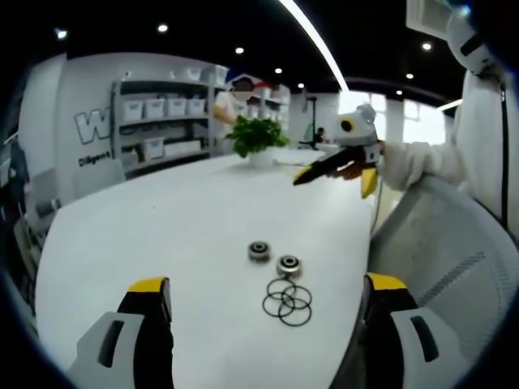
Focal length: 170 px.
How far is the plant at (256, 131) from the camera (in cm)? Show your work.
Actual size ≈ 27.1 cm
Edge pixels: (232, 139), (280, 125)
Size in pixels = sqrt((280 - 232)^2 + (139 - 125)^2) = 50 px
Depth = focal length * actual size / size in pixels = 170 * 27.1 / 50 = 92.1 cm
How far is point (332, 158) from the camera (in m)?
0.294
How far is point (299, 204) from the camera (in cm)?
51.1
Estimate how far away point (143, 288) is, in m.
0.073
